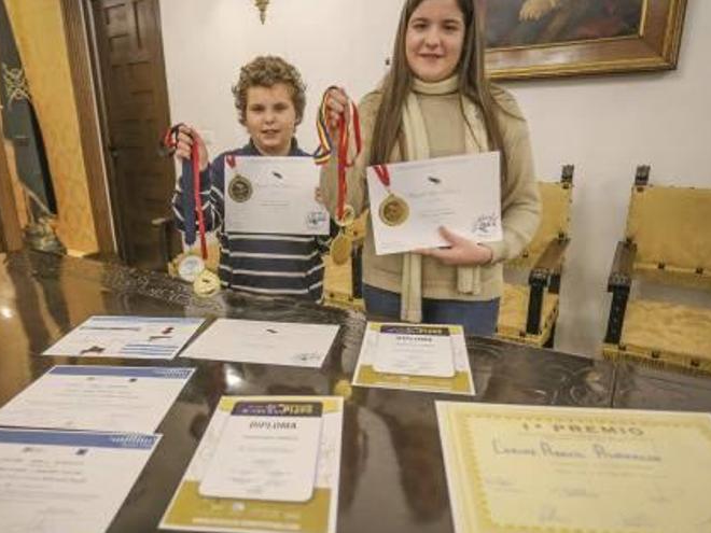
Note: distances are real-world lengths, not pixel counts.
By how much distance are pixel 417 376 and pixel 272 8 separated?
9.05 feet

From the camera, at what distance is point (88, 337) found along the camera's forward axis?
0.96 metres

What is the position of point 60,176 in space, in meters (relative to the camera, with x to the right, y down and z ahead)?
(-2.60, -0.80, 4.18)

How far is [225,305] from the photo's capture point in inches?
44.8

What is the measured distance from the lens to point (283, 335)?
0.97m

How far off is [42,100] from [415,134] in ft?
13.5

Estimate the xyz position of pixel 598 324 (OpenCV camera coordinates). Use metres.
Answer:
(1.18, 0.29, 2.47)

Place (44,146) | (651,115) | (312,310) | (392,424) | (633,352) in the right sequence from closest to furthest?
(392,424), (312,310), (633,352), (651,115), (44,146)

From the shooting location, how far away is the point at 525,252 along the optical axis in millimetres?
2339

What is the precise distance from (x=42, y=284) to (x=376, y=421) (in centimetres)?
107

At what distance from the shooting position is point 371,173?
42.9 inches

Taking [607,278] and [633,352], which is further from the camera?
[607,278]

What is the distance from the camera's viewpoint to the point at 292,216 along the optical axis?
4.41 ft

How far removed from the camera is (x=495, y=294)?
1277mm

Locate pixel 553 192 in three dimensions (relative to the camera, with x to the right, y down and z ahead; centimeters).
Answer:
(89, -34, 227)

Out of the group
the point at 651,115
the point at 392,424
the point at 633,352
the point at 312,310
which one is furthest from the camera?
the point at 651,115

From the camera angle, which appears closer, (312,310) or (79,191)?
(312,310)

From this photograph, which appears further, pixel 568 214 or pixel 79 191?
pixel 79 191

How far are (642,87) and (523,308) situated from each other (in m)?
1.05

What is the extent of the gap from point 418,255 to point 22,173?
12.3ft

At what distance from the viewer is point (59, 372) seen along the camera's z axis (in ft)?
2.71

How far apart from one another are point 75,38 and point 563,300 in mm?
3826

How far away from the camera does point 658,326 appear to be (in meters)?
1.87
